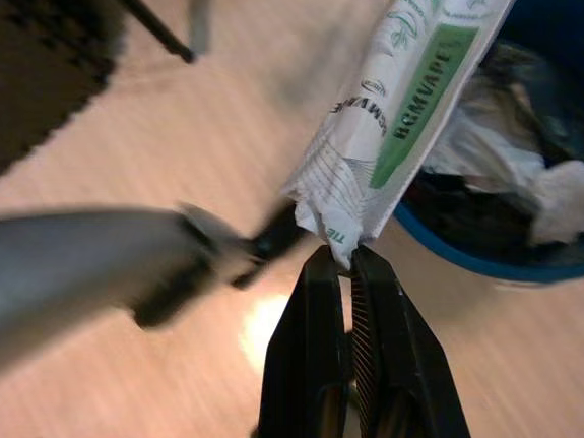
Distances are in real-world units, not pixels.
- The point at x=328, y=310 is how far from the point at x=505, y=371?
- Around 60.7 cm
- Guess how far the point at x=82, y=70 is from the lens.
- Around 80.5 cm
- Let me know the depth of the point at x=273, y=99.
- Around 71.0 cm
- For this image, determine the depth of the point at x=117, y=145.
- Around 78.9 cm
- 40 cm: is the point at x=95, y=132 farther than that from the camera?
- Yes
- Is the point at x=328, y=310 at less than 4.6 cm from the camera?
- No
